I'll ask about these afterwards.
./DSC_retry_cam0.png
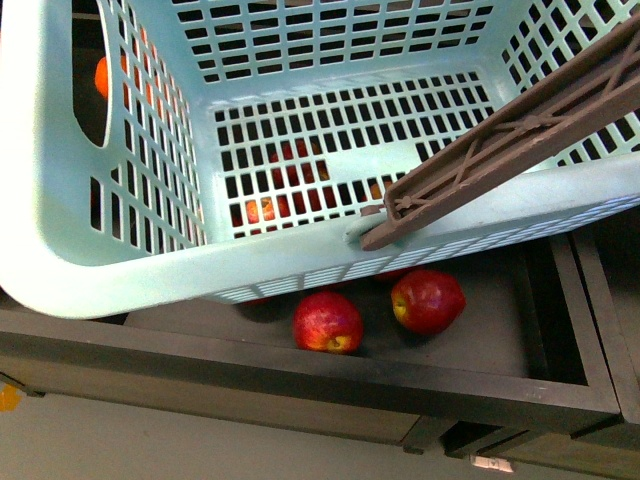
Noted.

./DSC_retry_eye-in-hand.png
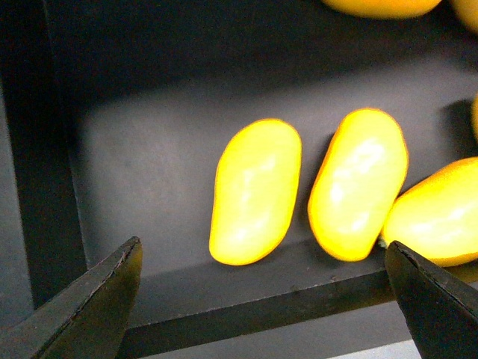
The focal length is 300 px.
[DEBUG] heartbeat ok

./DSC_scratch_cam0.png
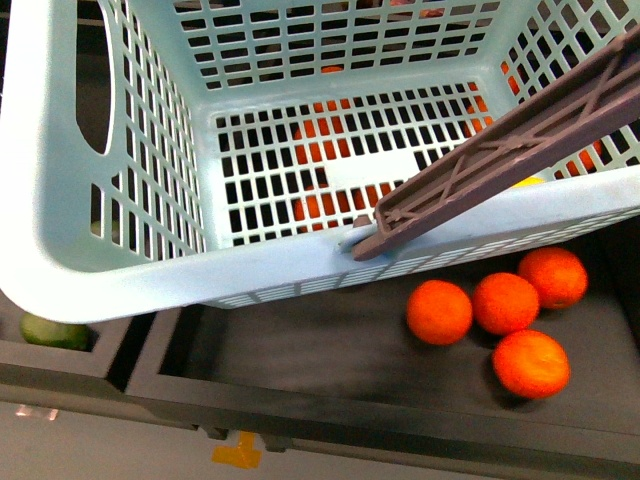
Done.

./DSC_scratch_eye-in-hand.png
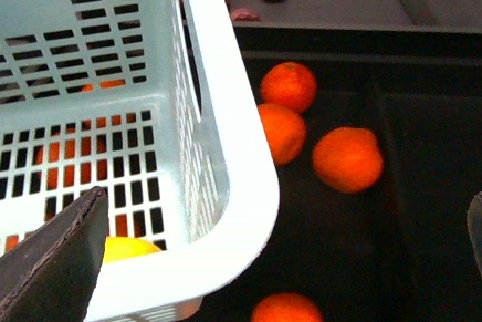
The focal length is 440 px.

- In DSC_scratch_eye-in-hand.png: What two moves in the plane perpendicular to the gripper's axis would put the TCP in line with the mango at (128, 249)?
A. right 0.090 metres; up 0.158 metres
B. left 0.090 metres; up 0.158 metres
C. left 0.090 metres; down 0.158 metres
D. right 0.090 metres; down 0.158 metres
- C
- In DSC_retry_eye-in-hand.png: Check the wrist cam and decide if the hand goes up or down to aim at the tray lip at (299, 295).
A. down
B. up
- A
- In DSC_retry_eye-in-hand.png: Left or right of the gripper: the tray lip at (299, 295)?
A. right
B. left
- A
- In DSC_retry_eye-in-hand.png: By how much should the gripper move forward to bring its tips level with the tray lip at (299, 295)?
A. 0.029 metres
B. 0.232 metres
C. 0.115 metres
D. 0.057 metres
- D
